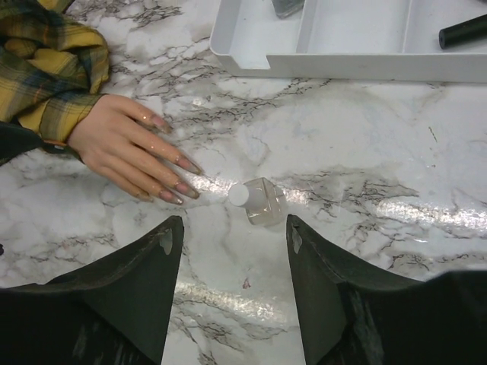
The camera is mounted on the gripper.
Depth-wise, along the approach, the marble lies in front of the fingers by 8.4 cm.
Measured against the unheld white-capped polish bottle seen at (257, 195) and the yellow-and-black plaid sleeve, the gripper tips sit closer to the unheld white-capped polish bottle.
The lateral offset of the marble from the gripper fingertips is 11.2 cm to the right.
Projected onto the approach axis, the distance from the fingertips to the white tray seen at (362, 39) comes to 18.0 cm.
